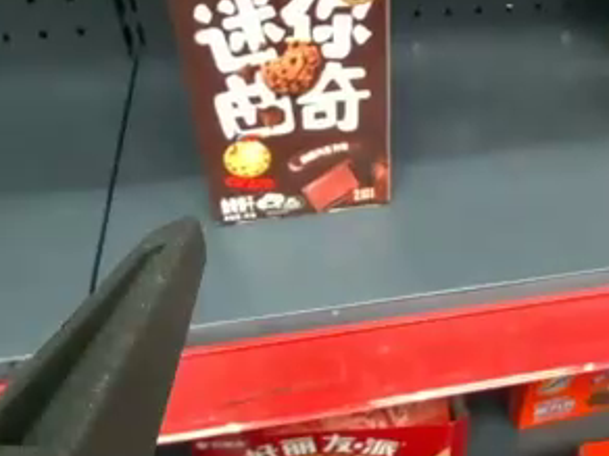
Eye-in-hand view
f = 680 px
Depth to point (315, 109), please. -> roughly 28.2cm
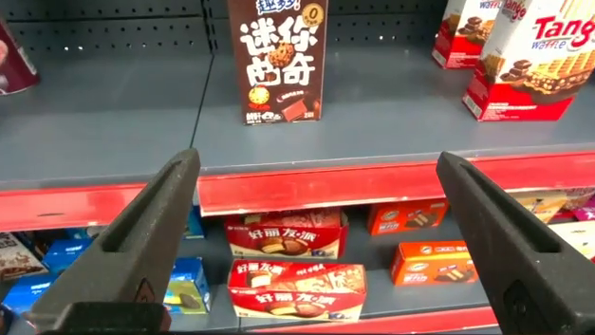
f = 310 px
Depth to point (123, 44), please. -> roughly 46.0cm
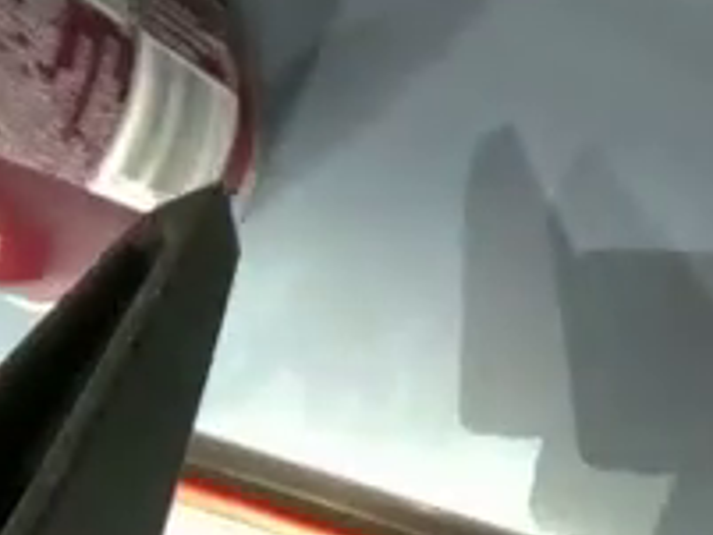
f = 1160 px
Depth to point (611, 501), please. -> roughly 21.0cm
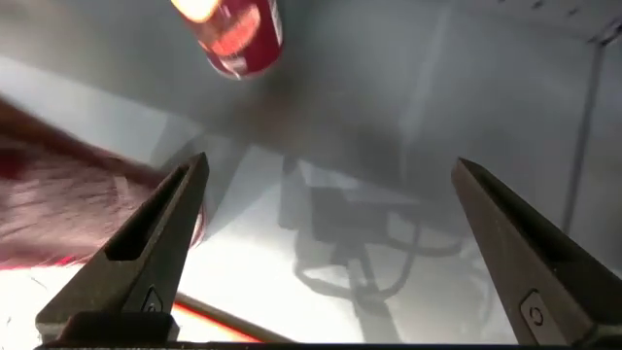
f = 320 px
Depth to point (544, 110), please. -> roughly 23.1cm
